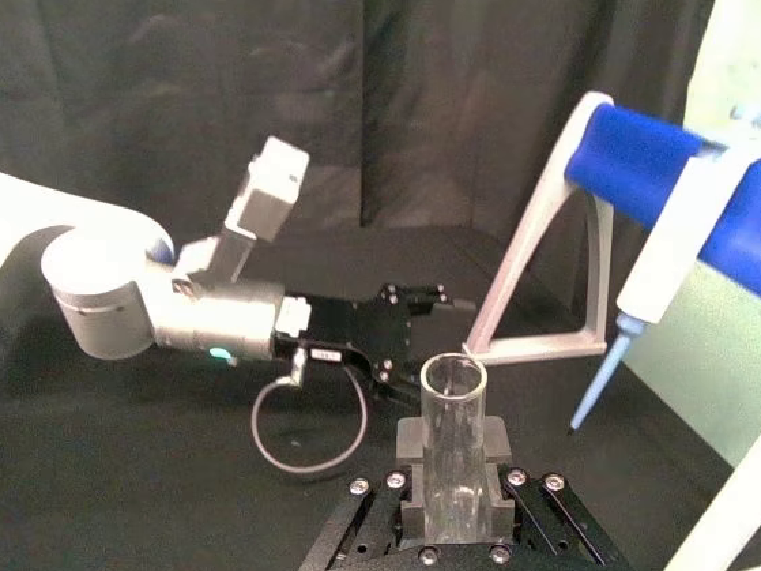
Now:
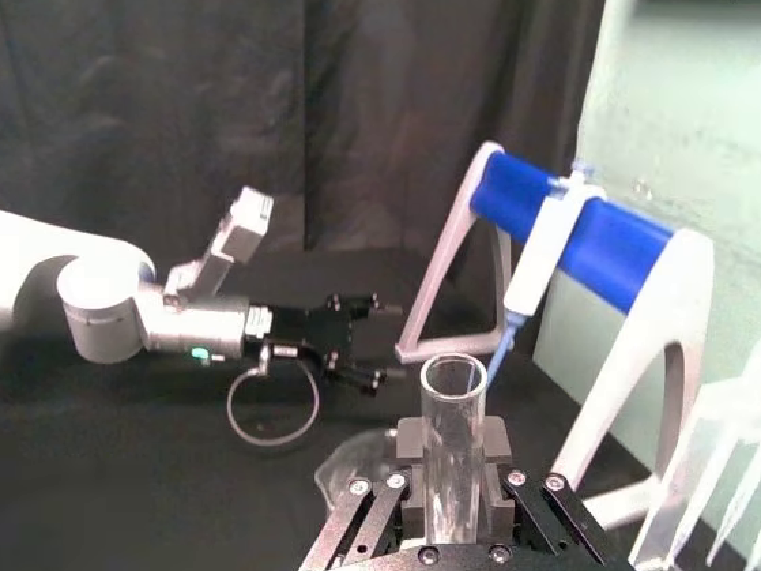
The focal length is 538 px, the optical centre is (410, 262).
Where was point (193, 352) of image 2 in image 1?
[213, 352]
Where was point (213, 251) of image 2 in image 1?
[229, 225]
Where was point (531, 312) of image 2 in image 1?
[656, 318]
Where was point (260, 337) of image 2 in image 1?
[295, 336]
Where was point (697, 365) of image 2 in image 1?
out of view
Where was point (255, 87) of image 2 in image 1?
[306, 38]
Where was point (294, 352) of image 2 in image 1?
[337, 356]
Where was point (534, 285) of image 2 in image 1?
[664, 280]
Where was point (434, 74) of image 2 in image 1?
[516, 22]
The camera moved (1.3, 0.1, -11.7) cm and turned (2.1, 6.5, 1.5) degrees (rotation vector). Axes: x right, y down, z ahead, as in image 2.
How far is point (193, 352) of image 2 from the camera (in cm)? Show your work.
Match in image 1: (213, 352)
Lens distortion: small
Corrected for the turn = (213, 352) rotated by (-2.1, -6.5, -1.5) degrees = (142, 384)
Disparity in x = 142 - 193 = -51 px
Pixels from centre = 142 - 410 = -268 px
Depth = (focal length * move right - pixels from centre * move ahead) / disparity = (538 * 1.3 - (-268) * (-11.7)) / (-51) = (699.4 - 3135.6) / (-51) = -2436.2 / (-51) = 47.8 cm
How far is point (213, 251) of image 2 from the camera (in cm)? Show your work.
Match in image 1: (229, 225)
Lens distortion: small
Corrected for the turn = (229, 225) rotated by (-2.1, -6.5, -1.5) degrees = (158, 249)
Disparity in x = 158 - 213 = -55 px
Pixels from centre = 158 - 410 = -252 px
Depth = (focal length * move right - pixels from centre * move ahead) / disparity = (538 * 1.3 - (-252) * (-11.7)) / (-55) = (699.4 - 2948.4) / (-55) = -2249 / (-55) = 40.9 cm
